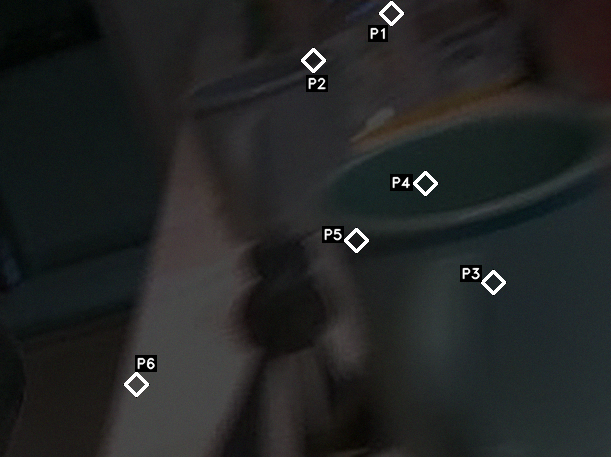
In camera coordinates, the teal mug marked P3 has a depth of 24 cm.
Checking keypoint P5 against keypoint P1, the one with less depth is keypoint P5.
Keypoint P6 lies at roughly 37 cm from the camera.
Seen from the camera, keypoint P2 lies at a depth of 51 cm.
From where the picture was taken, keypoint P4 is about 30 cm away.
